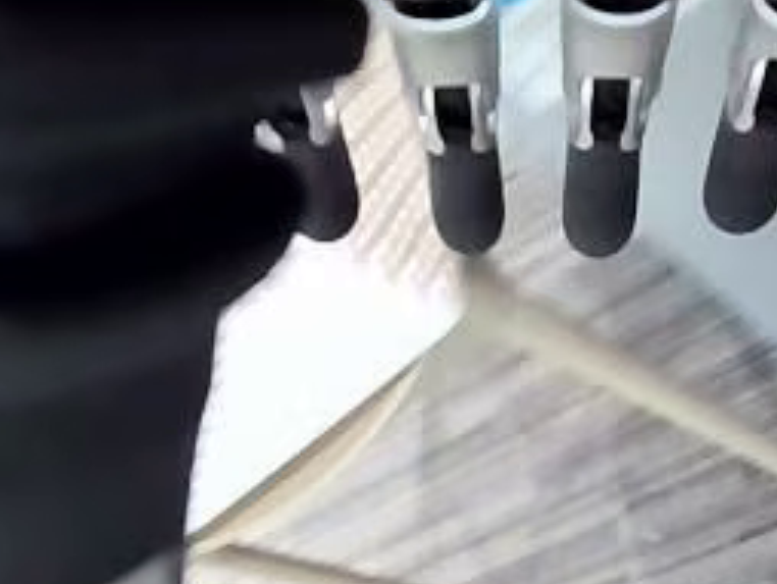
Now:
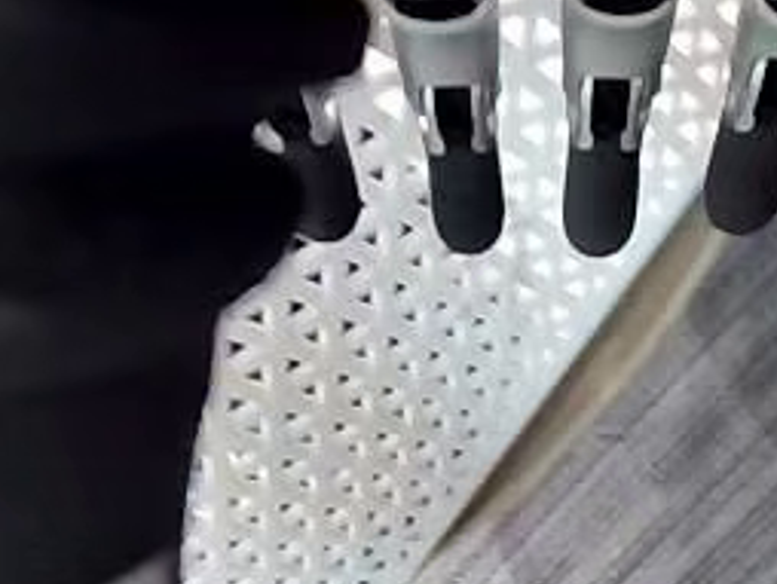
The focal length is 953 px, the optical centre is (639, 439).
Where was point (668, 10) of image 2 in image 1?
on the gripper
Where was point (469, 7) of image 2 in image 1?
on the gripper
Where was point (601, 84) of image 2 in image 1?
on the gripper
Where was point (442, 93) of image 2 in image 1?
on the gripper
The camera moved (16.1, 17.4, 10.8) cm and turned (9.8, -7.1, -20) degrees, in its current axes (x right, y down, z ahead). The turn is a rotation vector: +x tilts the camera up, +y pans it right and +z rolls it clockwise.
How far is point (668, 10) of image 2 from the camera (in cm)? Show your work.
Same point in image 1: it moves with the camera, so can't triangulate
Depth by eye ≈ 13.9 cm
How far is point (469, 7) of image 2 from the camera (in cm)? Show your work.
Same point in image 1: it moves with the camera, so can't triangulate
Depth by eye ≈ 12.5 cm
